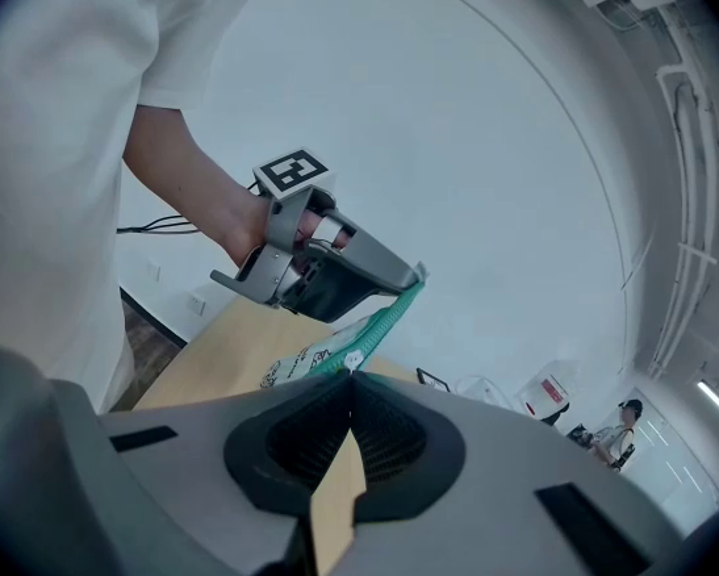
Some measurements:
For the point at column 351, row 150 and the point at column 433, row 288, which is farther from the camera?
point at column 433, row 288
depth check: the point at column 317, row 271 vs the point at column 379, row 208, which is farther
point at column 379, row 208
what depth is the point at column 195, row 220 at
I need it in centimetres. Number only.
14.8
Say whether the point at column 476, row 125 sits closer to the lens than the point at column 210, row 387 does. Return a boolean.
false
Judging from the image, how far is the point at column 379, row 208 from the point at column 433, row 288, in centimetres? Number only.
38.9
